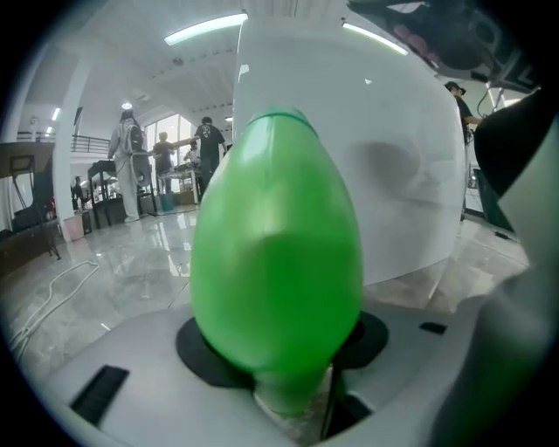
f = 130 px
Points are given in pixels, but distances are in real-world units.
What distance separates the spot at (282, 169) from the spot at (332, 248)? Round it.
8 cm
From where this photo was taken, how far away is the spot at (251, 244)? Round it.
11 cm
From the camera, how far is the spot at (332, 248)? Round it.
11 cm
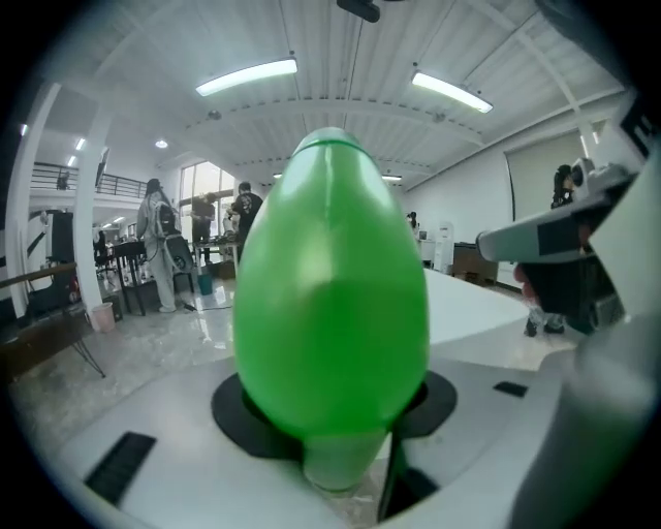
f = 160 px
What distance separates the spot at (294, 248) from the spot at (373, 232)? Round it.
6 cm
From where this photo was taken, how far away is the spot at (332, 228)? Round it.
12 cm
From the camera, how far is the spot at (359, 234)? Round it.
12 cm
